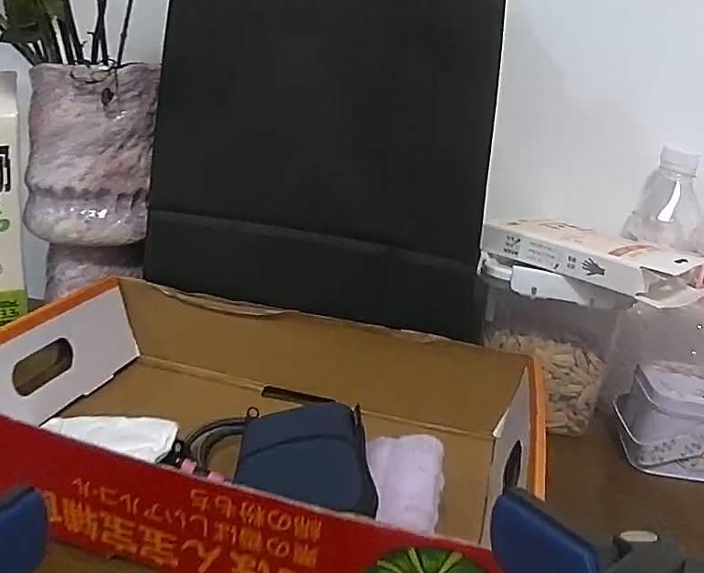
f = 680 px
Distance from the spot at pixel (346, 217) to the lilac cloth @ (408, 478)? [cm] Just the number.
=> 20.9
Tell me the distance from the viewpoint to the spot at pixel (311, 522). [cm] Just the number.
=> 26.5
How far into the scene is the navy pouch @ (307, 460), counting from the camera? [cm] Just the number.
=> 32.6
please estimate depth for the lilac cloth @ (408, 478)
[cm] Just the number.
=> 33.6
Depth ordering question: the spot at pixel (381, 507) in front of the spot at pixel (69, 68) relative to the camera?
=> yes
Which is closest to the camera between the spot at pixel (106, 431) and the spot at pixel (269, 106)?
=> spot at pixel (106, 431)
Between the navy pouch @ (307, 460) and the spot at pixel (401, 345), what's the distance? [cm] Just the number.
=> 16.7
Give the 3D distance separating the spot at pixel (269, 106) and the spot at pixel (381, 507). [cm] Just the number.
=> 29.5
